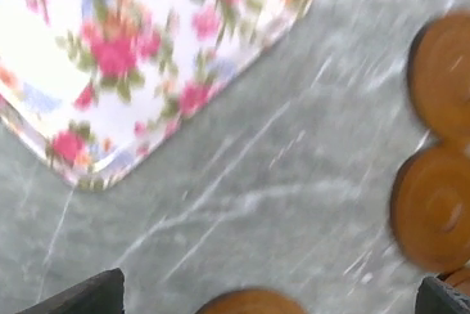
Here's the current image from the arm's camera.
Prompt: Would you say the floral rectangular tray at (x=91, y=76) is less than 10 cm from the gripper's fingertips? Reply YES or NO.
Response: NO

